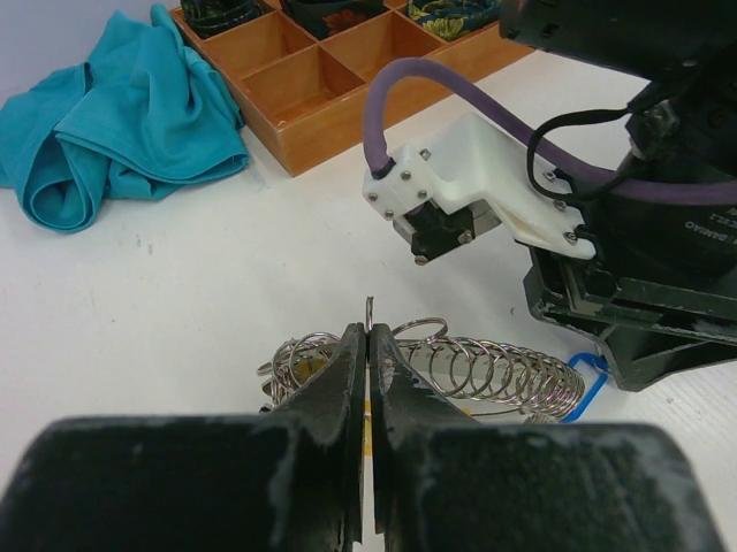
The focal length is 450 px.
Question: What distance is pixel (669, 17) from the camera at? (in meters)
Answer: 0.112 m.

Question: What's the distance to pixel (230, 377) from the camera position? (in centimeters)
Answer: 28.3 cm.

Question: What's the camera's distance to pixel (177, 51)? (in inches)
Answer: 16.7 in.

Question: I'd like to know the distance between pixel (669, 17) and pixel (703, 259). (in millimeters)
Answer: 87 mm.

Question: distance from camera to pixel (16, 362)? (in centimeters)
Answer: 30.2 cm.

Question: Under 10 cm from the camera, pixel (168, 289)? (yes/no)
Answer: No.

